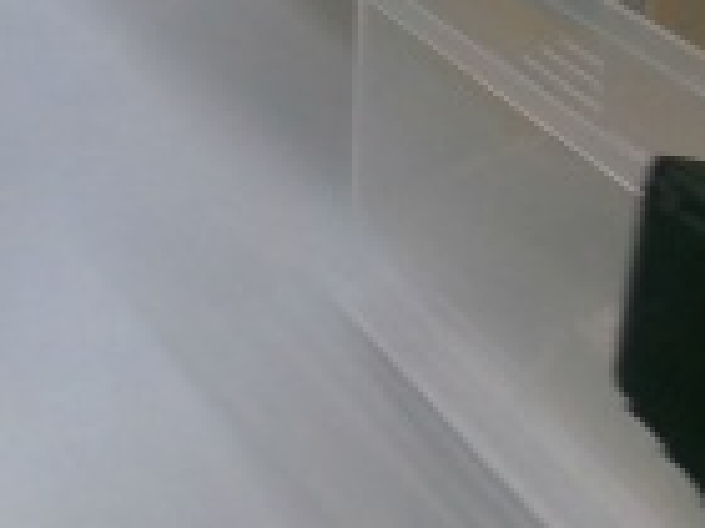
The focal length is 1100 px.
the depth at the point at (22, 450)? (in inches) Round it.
It's 8 inches away.
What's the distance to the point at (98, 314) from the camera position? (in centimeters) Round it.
Around 23 centimeters.
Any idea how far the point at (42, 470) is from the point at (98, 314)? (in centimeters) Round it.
It's about 4 centimeters.
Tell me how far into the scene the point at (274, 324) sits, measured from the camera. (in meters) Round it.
The depth is 0.24 meters.
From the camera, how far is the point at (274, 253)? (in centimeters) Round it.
That's 25 centimeters.
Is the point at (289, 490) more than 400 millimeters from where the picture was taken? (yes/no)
no
